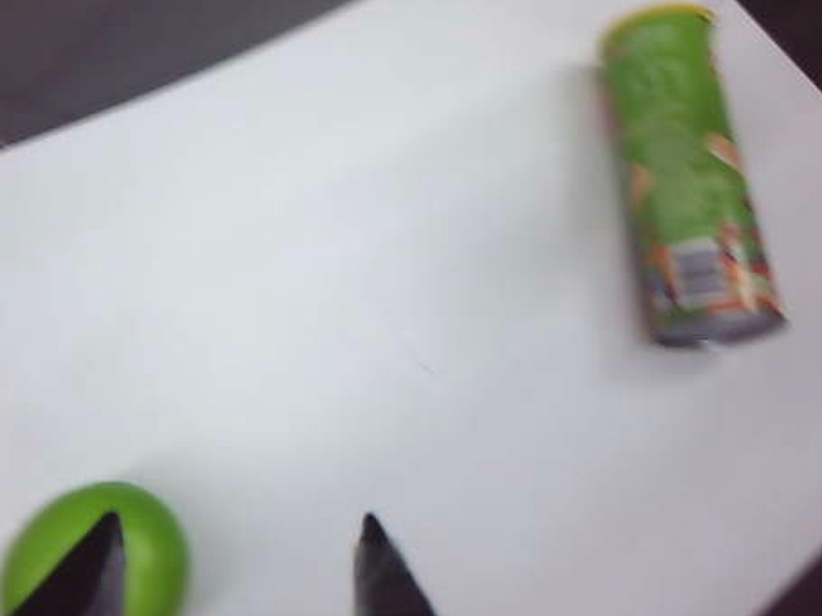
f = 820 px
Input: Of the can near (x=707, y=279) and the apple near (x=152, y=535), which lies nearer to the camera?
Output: Looks like the apple.
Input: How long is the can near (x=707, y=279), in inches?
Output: I'd say 8.4 inches.
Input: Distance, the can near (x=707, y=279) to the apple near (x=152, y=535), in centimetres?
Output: 32.0 centimetres
